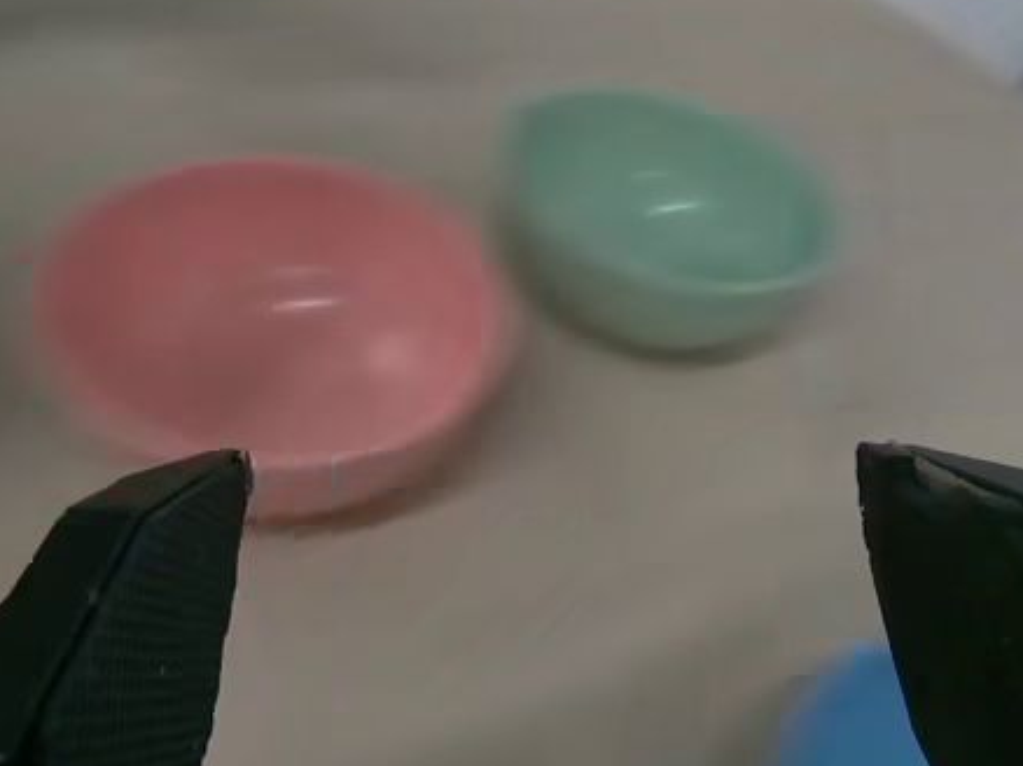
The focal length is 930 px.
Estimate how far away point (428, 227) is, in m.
0.315
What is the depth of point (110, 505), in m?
0.078
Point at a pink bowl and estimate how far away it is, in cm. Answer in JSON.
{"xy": [286, 311], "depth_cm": 31.8}
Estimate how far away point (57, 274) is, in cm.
25.2
